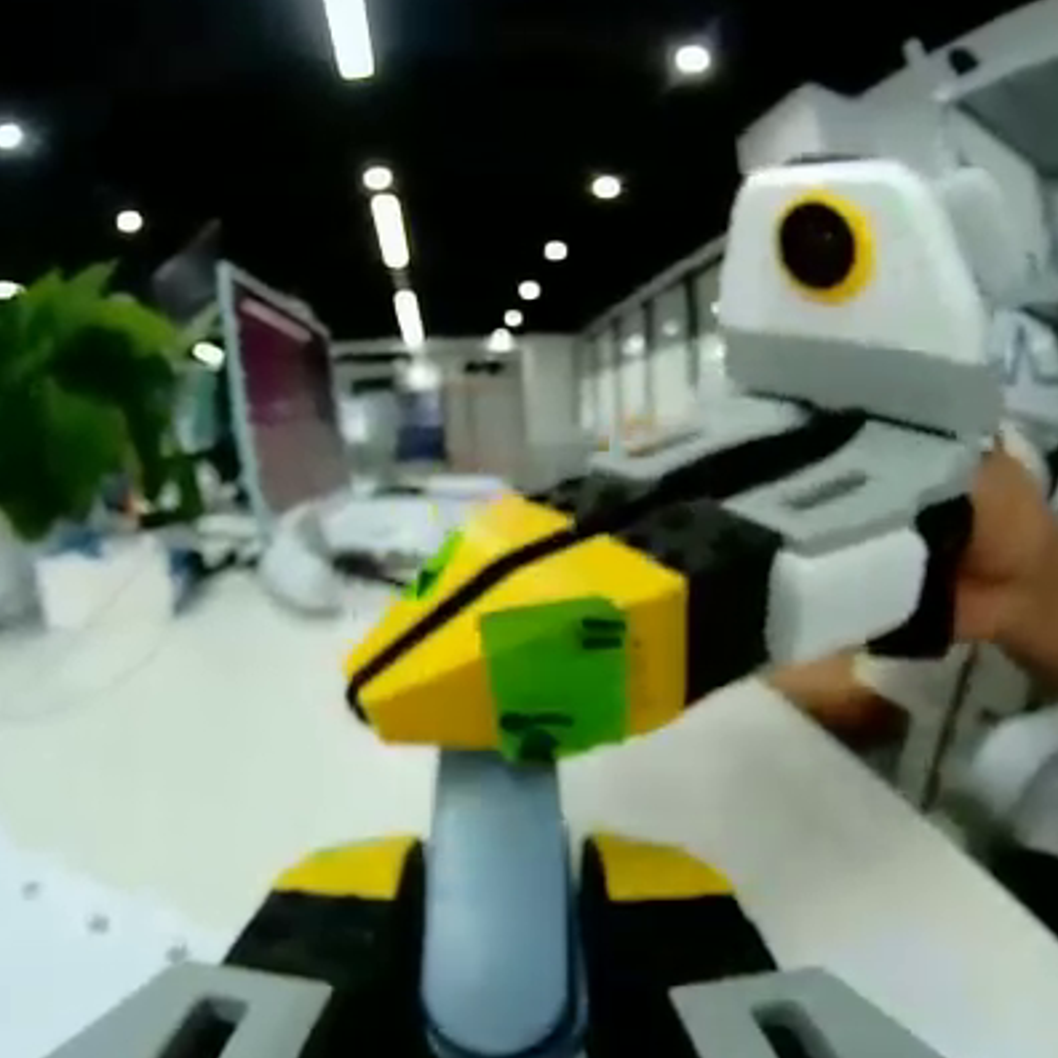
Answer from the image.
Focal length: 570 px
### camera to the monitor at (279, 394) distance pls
48.9 centimetres.

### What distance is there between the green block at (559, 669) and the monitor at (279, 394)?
51.3 centimetres.

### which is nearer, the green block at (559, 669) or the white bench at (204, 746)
The green block.

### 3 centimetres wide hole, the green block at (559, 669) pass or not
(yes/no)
Yes.

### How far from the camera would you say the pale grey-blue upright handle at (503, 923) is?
7.1 centimetres.

